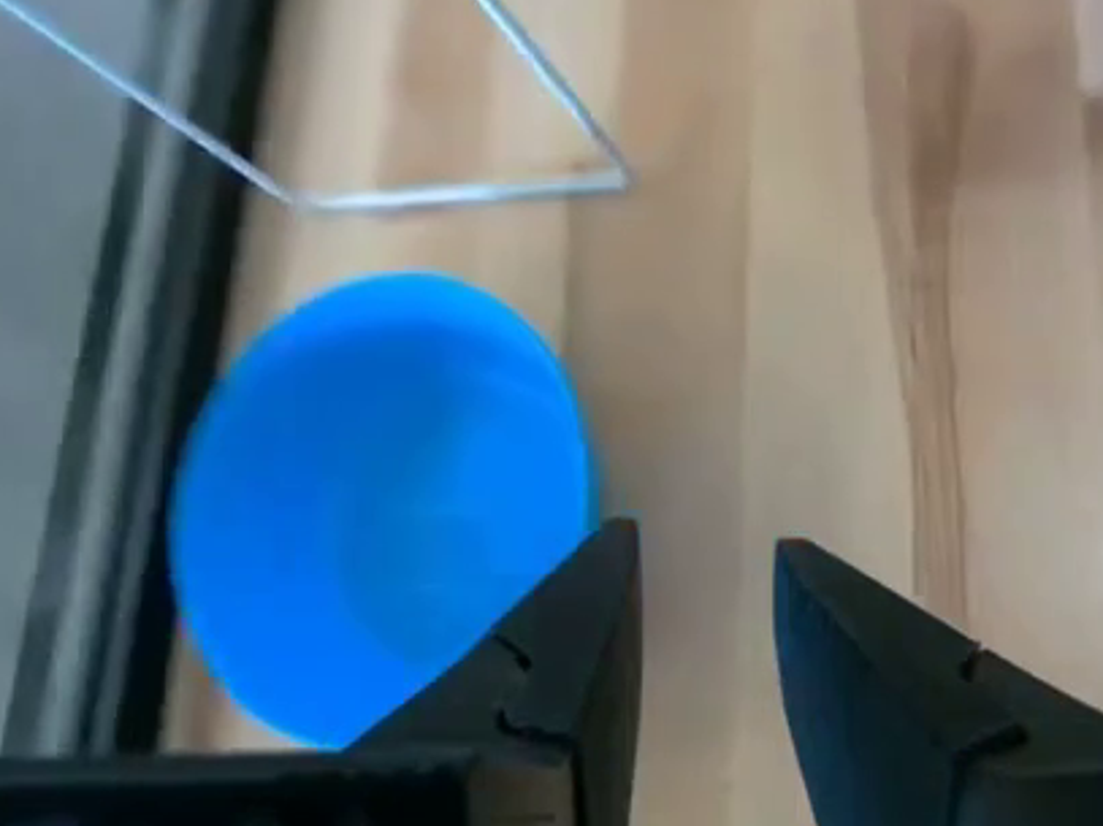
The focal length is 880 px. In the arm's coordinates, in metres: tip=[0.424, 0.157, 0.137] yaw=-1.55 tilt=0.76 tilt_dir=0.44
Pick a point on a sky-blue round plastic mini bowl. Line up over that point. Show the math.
Sky-blue round plastic mini bowl: at (383, 505)
Spot straight below the gripper: (848, 648)
Error right in the picture: about -0.135 m
Error up in the picture: about 0.046 m
Picture right, in the arm's axes = (cos(yaw), sin(yaw)) = (cos(-1.55), sin(-1.55)) = (0.021, -1.000)
Picture up, in the arm's axes = (-sin(yaw), cos(yaw)) = (1.000, 0.021)
Move = error right * picture right + error up * picture up = -0.135 * (0.021, -1.000) + 0.046 * (1.000, 0.021) = (0.043, 0.136) m
New position = tip + move = (0.424, 0.157) + (0.043, 0.136) = (0.467, 0.293) m
Distance to move = sqrt(0.043^2 + 0.136^2) = 0.143 m
Lined up to begin with (within 0.02 m)? 0.143 >= 0.02, so no
